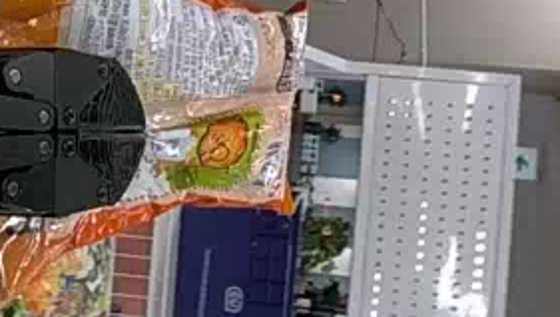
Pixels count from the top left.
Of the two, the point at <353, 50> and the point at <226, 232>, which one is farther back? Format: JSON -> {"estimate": "point at <353, 50>"}
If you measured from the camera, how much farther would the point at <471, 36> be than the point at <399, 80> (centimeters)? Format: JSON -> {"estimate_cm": 151.3}
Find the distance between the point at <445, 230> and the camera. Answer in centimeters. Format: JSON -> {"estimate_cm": 54.5}
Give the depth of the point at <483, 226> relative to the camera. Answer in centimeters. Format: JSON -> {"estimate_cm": 54.0}
